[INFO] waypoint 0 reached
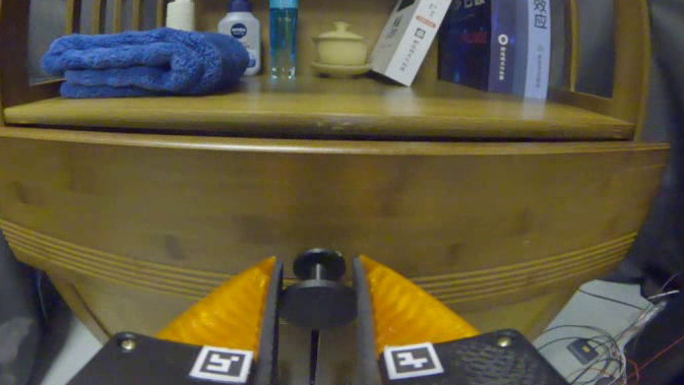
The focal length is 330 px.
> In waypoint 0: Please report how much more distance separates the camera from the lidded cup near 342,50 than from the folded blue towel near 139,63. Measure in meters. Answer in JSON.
{"result_m": 0.194}
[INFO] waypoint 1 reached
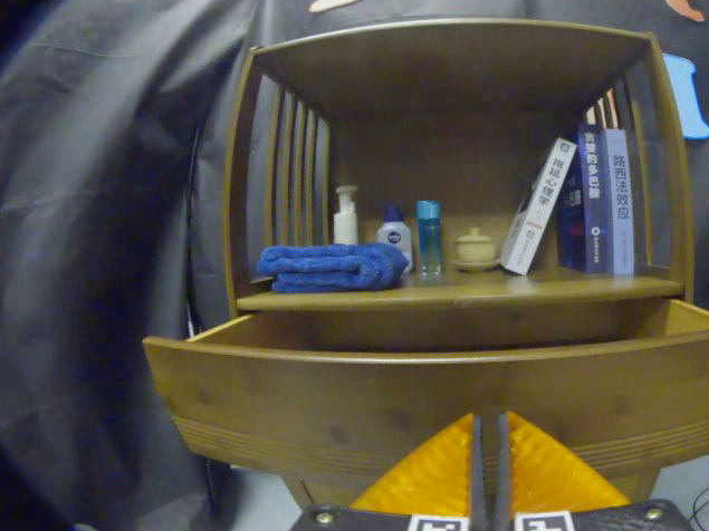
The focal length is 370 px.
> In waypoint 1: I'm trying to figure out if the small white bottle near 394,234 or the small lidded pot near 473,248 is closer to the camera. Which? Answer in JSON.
{"result": "small lidded pot"}
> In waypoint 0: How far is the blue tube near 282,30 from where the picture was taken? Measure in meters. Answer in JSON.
{"result_m": 0.405}
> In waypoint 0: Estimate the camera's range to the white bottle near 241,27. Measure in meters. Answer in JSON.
{"result_m": 0.411}
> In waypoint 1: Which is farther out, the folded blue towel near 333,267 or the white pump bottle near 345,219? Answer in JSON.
{"result": "white pump bottle"}
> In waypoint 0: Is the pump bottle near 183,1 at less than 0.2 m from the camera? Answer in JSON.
{"result": false}
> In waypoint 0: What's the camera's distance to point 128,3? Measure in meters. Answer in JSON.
{"result_m": 0.308}
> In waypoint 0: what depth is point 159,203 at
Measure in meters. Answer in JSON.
{"result_m": 0.166}
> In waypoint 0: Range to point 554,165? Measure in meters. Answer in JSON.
{"result_m": 0.179}
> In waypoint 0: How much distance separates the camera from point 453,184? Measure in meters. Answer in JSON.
{"result_m": 0.174}
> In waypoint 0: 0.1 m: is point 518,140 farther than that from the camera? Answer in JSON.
{"result": true}
